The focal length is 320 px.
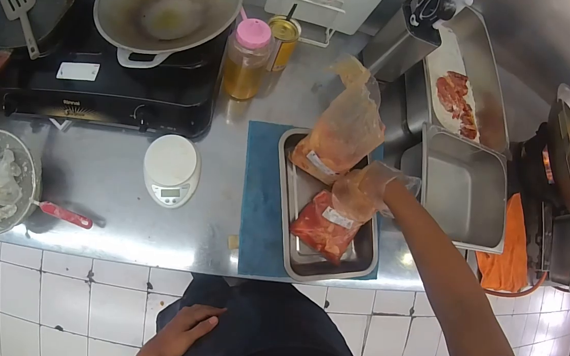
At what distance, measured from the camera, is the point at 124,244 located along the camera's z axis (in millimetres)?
594

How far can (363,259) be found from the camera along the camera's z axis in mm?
666

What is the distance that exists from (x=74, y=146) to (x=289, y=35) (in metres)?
0.55

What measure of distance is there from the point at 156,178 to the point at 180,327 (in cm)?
30.6

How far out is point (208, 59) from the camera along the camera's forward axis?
58.8cm

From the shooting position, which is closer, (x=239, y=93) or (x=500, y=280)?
(x=239, y=93)

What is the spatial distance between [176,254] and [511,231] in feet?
3.43

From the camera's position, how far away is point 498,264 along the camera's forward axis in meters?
0.82

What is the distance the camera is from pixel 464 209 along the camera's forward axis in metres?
0.81

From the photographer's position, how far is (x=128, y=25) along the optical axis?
0.50 meters

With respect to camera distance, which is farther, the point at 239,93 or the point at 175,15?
the point at 239,93

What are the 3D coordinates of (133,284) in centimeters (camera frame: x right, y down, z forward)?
(-72.4, 50.3, 132.2)

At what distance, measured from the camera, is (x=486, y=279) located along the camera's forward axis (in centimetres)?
80.5

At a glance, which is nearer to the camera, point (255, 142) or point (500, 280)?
point (255, 142)

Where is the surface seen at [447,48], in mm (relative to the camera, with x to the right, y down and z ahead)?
(553, -445, 888)

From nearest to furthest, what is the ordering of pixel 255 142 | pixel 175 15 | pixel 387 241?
pixel 175 15, pixel 255 142, pixel 387 241

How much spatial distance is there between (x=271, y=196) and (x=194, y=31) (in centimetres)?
38.4

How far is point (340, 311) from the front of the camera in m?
1.51

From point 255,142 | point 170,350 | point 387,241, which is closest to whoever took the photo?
point 170,350

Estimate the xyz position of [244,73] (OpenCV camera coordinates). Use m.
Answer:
(-0.074, -0.210, 0.600)

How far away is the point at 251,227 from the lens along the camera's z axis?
2.145 ft

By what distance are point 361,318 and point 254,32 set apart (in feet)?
4.92

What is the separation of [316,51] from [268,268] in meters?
0.63
